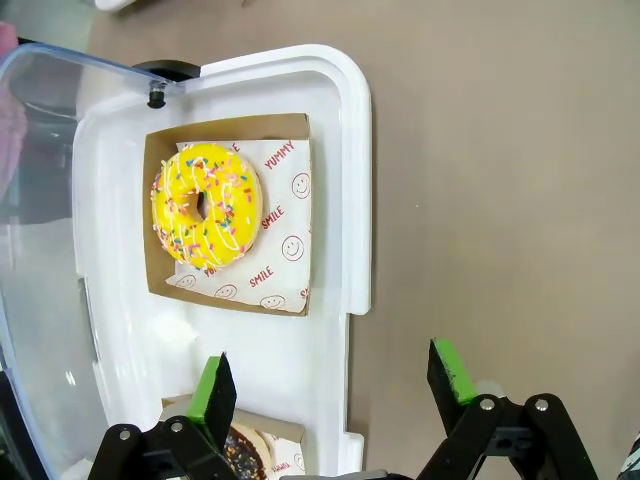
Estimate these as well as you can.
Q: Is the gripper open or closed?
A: The gripper is open.
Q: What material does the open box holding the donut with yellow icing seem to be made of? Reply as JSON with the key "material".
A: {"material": "cardboard"}
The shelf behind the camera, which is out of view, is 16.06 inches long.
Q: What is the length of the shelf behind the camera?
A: 16.06 inches
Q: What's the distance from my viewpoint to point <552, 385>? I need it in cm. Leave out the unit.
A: 21.5
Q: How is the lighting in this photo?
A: Bright and fairly even
